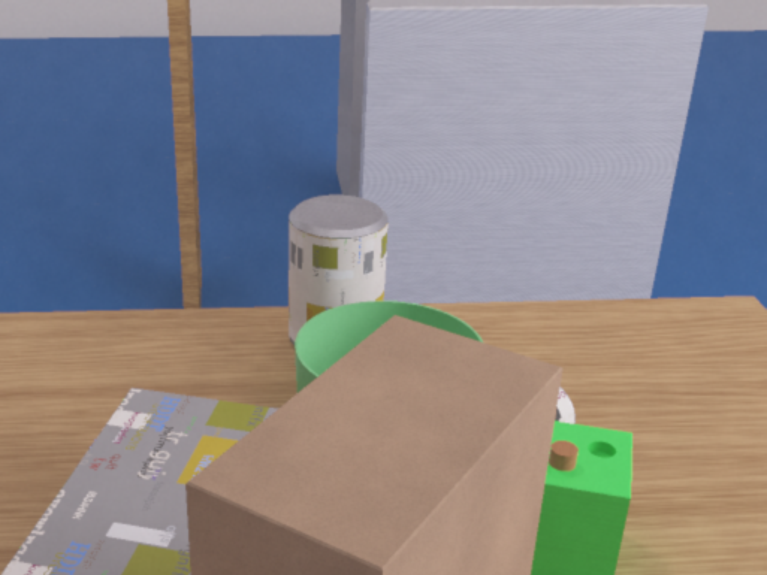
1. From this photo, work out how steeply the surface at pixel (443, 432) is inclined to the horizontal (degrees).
0
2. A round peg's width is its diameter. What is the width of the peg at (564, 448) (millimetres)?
15
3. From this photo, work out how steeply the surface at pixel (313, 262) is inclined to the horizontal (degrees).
90
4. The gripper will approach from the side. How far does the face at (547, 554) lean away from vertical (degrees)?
0
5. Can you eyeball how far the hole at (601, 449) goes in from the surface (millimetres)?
7
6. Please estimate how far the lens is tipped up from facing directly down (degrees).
63
